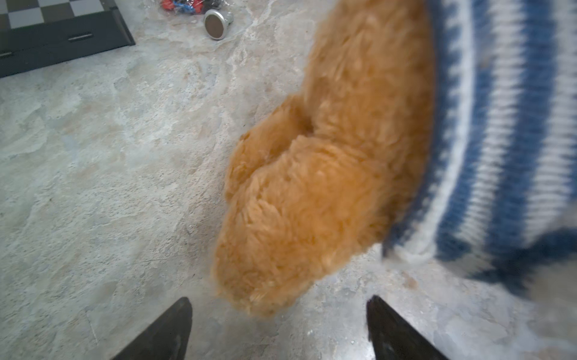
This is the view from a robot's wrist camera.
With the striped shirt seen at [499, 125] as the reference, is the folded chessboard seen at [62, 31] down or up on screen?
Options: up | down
up
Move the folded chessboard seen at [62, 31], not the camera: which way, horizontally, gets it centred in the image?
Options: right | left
right
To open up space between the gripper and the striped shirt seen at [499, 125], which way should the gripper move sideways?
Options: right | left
left
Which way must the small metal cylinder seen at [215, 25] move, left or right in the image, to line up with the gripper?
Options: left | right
right
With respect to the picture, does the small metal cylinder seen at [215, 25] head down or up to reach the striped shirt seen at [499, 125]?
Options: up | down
down
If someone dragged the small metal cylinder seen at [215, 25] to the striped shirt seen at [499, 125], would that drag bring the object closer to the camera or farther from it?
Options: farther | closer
closer
